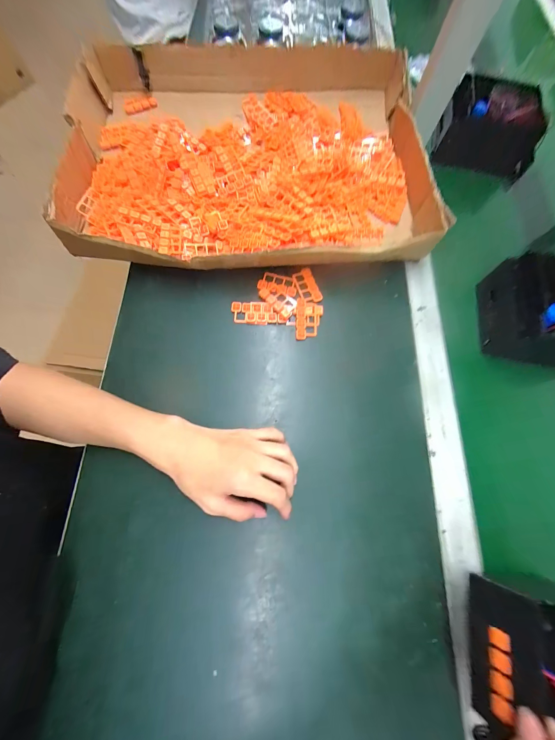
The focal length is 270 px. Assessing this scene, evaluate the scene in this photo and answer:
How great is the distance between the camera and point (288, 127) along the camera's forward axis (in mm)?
454

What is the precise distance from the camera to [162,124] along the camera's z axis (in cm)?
41.9

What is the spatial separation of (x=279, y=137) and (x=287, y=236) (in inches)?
8.68

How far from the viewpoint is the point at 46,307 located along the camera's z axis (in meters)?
1.78

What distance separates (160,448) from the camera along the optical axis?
0.862 feet

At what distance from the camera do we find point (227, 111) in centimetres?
49.5

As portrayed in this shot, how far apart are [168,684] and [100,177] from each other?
706mm

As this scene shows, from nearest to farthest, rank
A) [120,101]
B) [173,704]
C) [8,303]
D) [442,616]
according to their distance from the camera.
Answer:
[442,616] → [173,704] → [120,101] → [8,303]

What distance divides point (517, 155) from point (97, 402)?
75.6cm

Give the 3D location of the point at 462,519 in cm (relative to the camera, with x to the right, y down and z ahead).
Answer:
(20.7, 16.7, 30.2)

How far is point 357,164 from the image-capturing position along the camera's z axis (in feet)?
1.40

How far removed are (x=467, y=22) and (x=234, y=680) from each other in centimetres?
87.5

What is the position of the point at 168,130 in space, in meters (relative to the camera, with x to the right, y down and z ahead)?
(-0.169, -0.372, 0.417)

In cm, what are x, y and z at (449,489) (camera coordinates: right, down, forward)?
(19.9, 13.8, 31.1)

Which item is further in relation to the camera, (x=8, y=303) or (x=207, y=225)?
(x=8, y=303)

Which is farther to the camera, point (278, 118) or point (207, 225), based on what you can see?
point (278, 118)

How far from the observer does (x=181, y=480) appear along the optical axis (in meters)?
0.26

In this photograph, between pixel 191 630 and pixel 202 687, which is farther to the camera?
pixel 191 630

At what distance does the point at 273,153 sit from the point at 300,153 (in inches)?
1.77

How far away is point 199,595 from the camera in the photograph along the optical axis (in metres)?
0.42

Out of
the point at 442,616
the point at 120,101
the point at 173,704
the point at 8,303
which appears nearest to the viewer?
the point at 442,616

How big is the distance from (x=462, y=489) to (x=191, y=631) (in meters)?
0.43

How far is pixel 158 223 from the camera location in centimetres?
36.5
